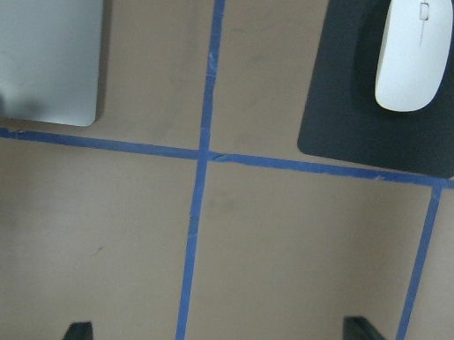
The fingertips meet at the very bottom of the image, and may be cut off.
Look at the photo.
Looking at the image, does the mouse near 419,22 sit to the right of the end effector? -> Yep
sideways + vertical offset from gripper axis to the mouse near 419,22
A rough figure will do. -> Right: 8 inches, up: 7 inches
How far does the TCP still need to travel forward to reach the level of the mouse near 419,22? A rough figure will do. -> 9 inches
